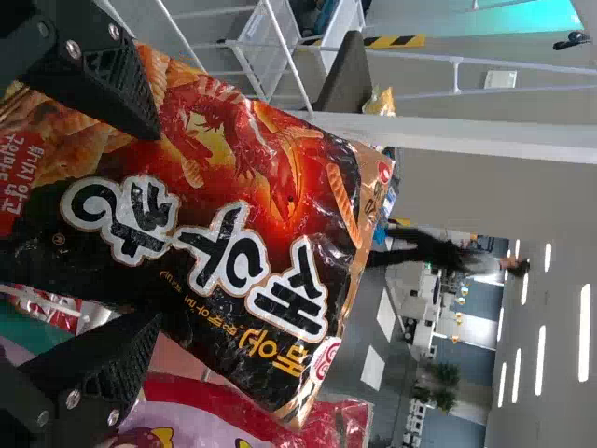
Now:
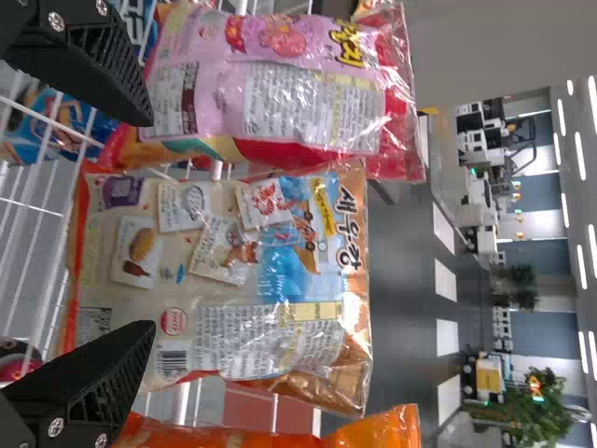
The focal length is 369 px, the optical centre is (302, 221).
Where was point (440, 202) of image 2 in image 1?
[391, 289]
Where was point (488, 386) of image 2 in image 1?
out of view
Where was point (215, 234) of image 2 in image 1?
out of view
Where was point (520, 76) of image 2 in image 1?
[496, 218]
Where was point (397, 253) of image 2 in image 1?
hidden
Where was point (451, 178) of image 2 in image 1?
[407, 266]
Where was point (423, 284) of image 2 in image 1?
[351, 366]
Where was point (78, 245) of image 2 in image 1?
out of view
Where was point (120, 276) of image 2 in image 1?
out of view
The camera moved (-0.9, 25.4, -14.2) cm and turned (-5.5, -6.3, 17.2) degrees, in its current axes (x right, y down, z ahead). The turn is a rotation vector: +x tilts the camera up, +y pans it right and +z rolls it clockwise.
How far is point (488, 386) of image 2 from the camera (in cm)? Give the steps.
Same point in image 1: out of view, so can't triangulate
Depth ≈ 628.7 cm
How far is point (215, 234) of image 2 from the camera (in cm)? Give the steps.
Same point in image 1: out of view, so can't triangulate
Depth ≈ 21.6 cm
